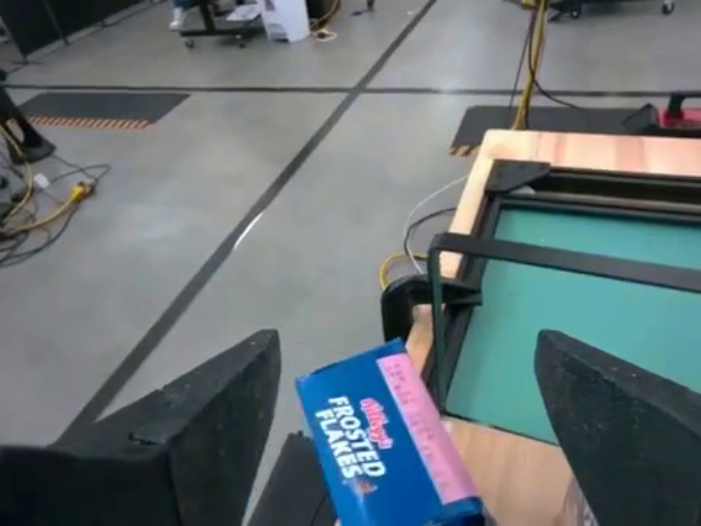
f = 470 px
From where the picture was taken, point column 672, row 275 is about 0.4 metres away.
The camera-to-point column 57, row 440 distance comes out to 1.4 metres.
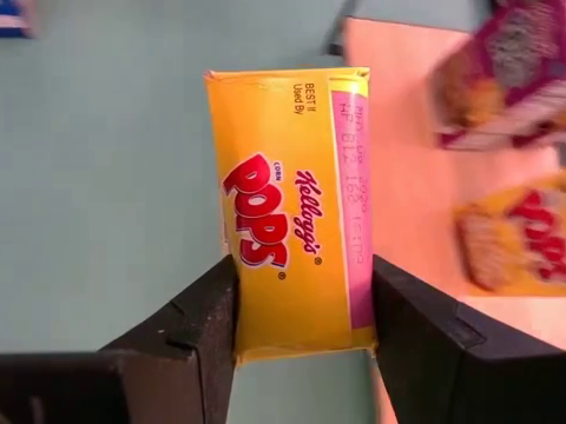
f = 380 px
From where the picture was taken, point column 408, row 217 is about 0.3 metres away.
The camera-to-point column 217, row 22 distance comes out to 0.3 metres.
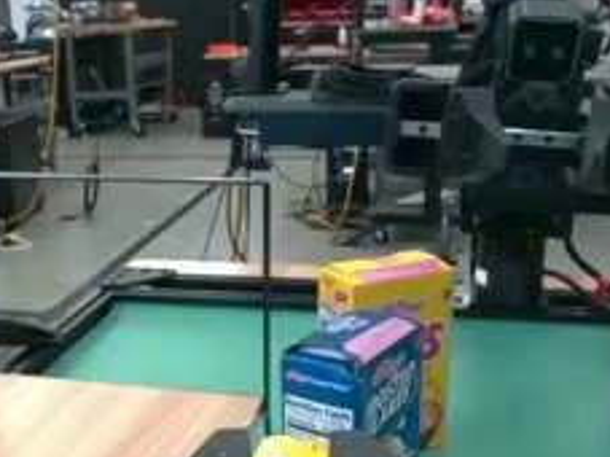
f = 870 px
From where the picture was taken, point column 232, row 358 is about 0.7 metres away.
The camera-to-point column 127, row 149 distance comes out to 5.5 metres.
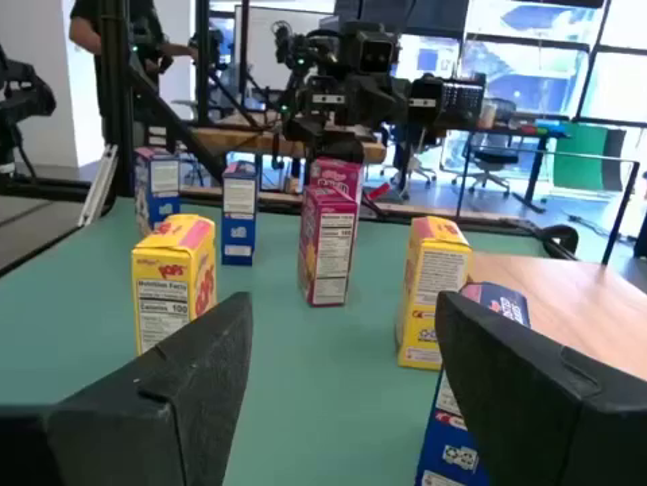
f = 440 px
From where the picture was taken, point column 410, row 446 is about 0.3 metres away.
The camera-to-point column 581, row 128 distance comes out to 3.9 metres.
